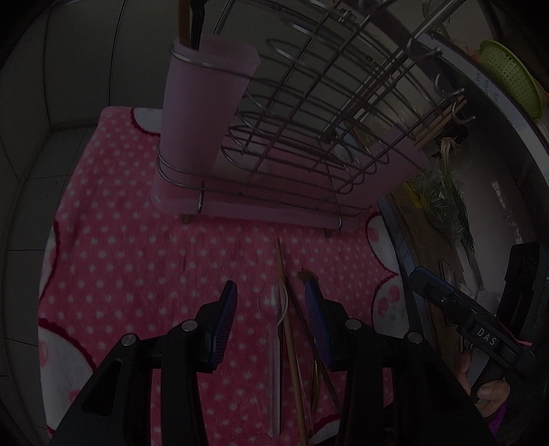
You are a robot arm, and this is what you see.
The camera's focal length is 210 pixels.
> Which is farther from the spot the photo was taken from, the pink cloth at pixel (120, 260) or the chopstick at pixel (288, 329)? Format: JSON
{"value": "chopstick"}
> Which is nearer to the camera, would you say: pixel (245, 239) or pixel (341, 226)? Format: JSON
{"value": "pixel (245, 239)"}
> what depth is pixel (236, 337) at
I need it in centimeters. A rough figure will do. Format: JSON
{"value_cm": 18}
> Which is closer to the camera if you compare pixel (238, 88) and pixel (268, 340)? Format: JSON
{"value": "pixel (238, 88)"}
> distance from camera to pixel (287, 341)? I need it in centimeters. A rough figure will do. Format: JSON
{"value_cm": 19}
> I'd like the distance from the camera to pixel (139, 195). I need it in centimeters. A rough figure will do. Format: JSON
{"value_cm": 19}
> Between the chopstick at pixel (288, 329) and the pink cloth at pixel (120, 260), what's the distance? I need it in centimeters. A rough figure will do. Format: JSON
{"value_cm": 18}
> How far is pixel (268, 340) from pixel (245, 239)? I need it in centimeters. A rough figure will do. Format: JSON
{"value_cm": 11}
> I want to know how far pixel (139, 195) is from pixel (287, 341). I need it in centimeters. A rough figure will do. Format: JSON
{"value_cm": 22}
